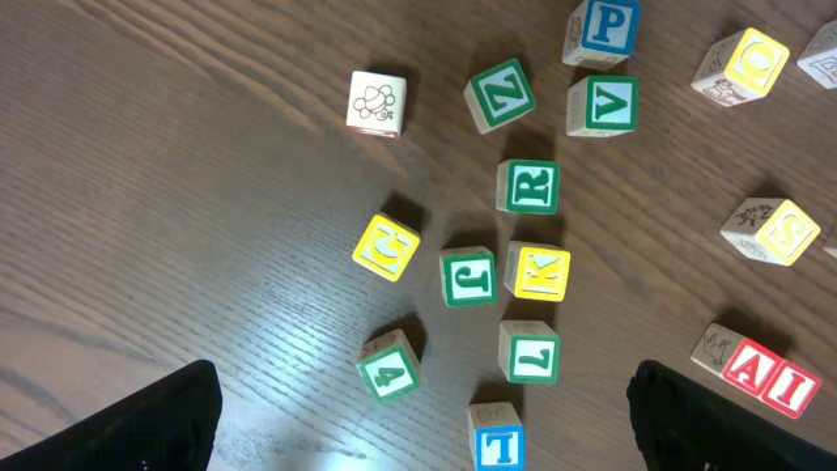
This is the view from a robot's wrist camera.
Vertical direction from the tool axis to the pale picture cube at (379,90) in wrist view: Up.
sideways move to the pale picture cube at (379,90): Left 0.023 metres.
the yellow cube at (387,244) offset left or right of the jaws: Left 0.019 metres.
forward gap from the gripper tips along the gripper's axis to the pale picture cube at (379,90): 0.177 metres.
